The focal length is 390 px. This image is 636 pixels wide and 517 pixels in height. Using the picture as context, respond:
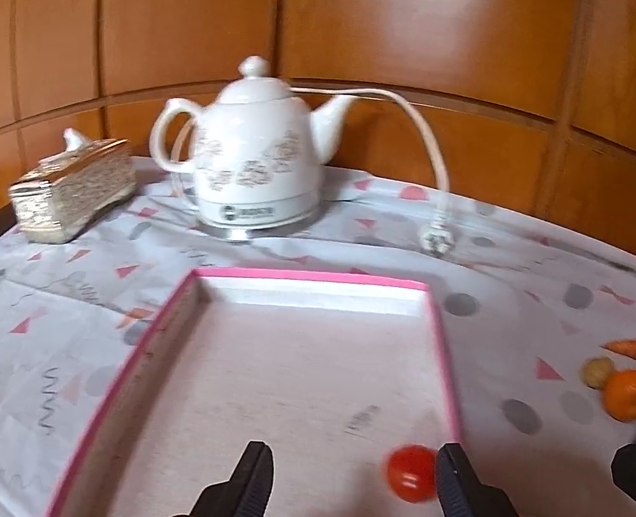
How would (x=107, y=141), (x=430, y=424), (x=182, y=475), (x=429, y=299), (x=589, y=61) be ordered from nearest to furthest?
(x=182, y=475) → (x=430, y=424) → (x=429, y=299) → (x=589, y=61) → (x=107, y=141)

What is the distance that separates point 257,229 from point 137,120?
0.410 meters

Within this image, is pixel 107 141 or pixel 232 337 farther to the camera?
pixel 107 141

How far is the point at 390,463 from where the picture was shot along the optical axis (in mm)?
162

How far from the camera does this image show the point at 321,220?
0.463 metres

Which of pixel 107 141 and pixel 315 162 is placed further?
pixel 107 141

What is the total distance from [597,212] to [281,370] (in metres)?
0.455

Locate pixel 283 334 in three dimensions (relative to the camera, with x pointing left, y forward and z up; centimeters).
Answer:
(2.4, 27.5, -5.4)

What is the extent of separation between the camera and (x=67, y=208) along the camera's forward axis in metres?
0.443

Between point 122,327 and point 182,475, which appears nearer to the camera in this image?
point 182,475

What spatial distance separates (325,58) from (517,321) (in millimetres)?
405

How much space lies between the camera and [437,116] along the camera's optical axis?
0.464 meters

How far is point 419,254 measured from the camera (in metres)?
0.351

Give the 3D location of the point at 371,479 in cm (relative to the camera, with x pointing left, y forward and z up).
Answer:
(-2.6, 17.4, -11.1)

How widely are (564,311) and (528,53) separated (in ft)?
1.028

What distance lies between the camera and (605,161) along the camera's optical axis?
0.395 metres

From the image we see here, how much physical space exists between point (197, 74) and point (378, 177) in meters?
0.334

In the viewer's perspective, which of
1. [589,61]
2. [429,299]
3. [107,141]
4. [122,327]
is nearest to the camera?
[429,299]

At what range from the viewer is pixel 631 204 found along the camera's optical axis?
0.398m

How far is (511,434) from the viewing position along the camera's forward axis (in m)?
0.196

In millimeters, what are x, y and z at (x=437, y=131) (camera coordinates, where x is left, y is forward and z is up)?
(-148, 473, 170)

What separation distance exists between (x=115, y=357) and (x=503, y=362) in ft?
0.942

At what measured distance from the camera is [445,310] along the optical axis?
11.78 inches
